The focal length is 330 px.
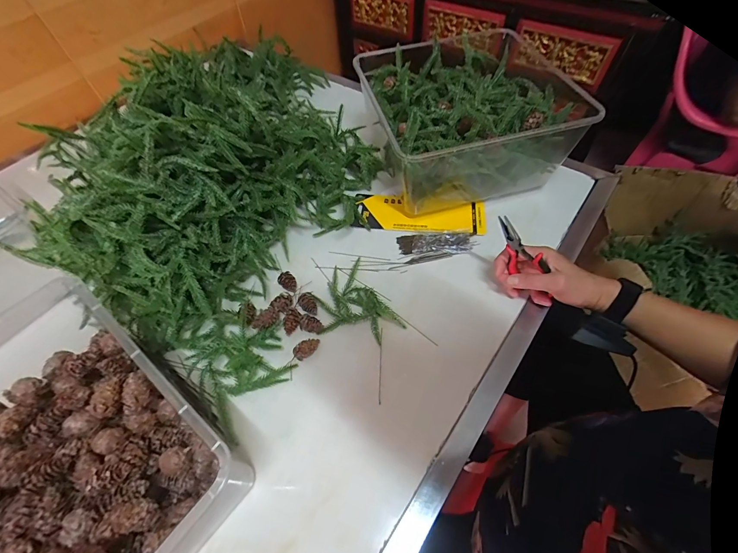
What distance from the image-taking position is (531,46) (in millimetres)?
857

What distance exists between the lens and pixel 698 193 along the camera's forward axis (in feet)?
3.203

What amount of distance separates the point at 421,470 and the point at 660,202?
114.2cm

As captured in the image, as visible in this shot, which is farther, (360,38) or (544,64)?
(360,38)

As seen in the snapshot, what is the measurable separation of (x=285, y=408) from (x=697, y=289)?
111.5cm

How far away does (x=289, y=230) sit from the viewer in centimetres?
56.3

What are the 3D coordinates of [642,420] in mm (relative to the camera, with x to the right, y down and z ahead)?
(274, 144, 334)

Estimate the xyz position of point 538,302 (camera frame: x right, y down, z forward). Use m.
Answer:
(0.230, 0.035, 0.453)

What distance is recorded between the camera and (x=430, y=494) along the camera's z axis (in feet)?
1.165

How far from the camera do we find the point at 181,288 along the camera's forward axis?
1.432ft

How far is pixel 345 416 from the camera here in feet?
1.309

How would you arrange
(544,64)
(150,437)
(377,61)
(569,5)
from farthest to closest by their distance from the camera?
(544,64), (569,5), (377,61), (150,437)

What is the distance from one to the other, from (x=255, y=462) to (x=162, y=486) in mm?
93

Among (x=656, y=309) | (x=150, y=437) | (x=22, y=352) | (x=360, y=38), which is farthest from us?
(x=360, y=38)

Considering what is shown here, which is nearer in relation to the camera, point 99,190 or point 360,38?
point 99,190

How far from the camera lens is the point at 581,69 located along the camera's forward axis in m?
0.830

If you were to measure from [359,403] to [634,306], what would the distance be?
34.9 cm

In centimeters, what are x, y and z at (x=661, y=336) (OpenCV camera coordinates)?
(34.5, 7.1, 39.3)

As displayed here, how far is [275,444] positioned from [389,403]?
5.60 inches

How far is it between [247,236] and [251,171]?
11.3 centimetres

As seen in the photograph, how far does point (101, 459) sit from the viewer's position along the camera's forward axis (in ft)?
1.025

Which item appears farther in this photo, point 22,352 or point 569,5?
point 569,5

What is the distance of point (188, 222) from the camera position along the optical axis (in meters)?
0.445
